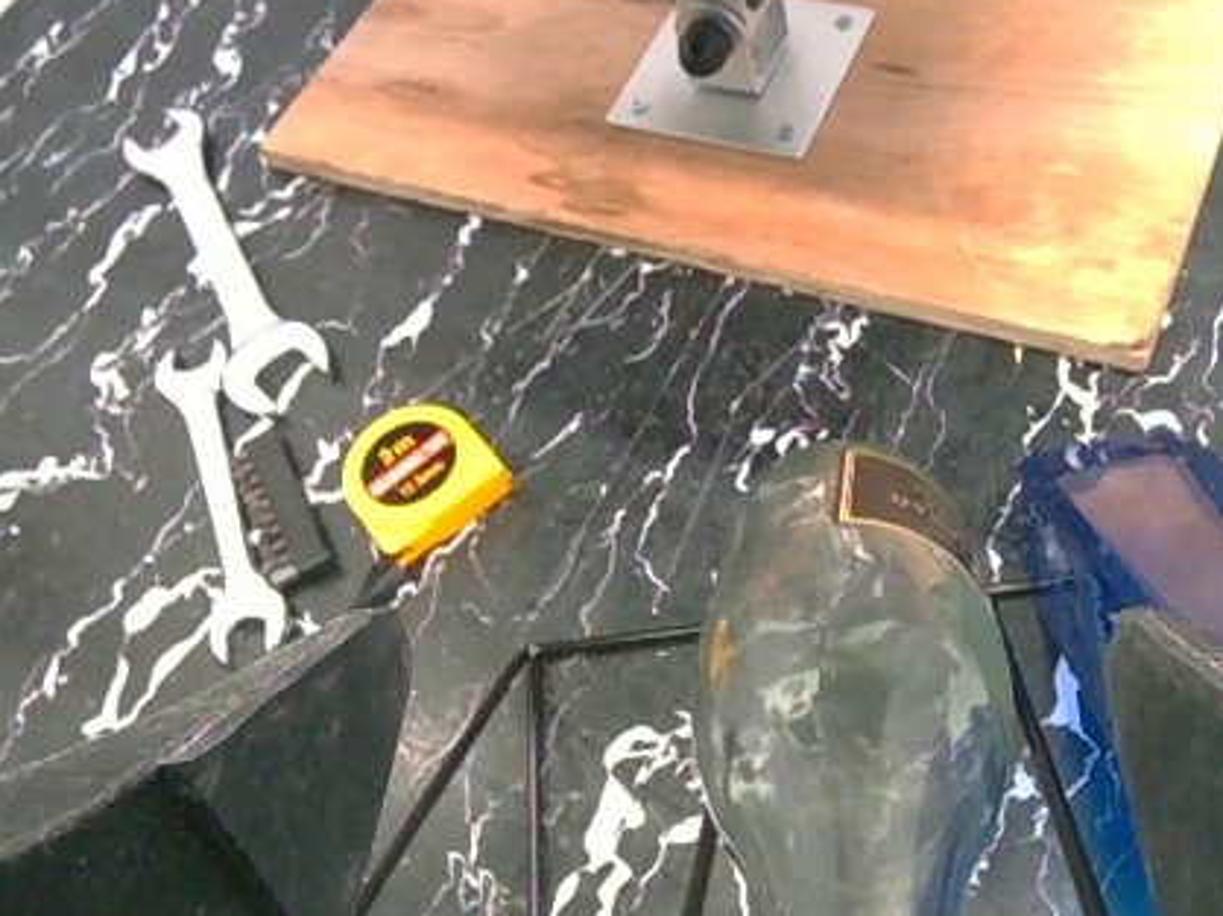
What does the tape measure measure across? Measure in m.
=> About 0.056 m.
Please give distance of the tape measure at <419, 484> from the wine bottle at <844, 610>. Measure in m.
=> About 0.254 m.
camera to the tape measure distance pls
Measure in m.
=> About 0.495 m.
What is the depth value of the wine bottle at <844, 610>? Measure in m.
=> About 0.296 m.
